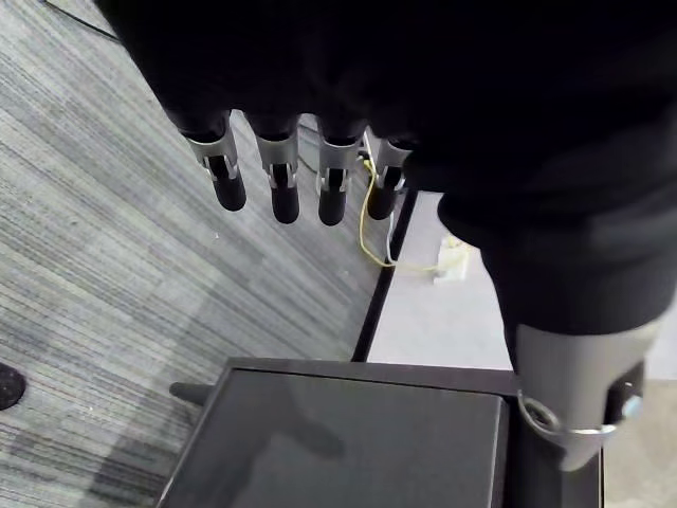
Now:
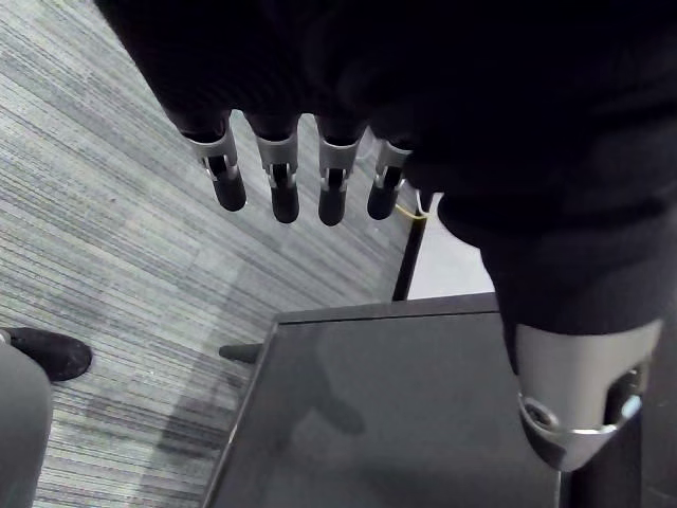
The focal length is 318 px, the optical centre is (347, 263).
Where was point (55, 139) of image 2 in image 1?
[21, 157]
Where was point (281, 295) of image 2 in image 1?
[244, 331]
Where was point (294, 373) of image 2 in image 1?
[242, 421]
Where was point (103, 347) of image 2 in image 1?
[39, 378]
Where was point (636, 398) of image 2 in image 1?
on the gripper
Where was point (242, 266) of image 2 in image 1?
[206, 299]
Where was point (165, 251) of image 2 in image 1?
[123, 279]
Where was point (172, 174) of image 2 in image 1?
[142, 201]
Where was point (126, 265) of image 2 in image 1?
[78, 291]
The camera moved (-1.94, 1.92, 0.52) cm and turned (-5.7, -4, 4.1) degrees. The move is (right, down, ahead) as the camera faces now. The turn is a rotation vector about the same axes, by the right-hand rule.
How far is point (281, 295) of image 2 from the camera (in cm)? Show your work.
Same point in image 1: (244, 331)
Lens distortion: small
With the camera's turn undone = (244, 331) rotated by (5.7, 4, -4.1) degrees = (273, 304)
Disparity in y = 304 − 295 = 9 px, too small to triangulate
Depth by eye ≈ 70.0 cm
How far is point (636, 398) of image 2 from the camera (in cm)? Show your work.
Same point in image 1: it moves with the camera, so can't triangulate
Depth by eye ≈ 6.3 cm
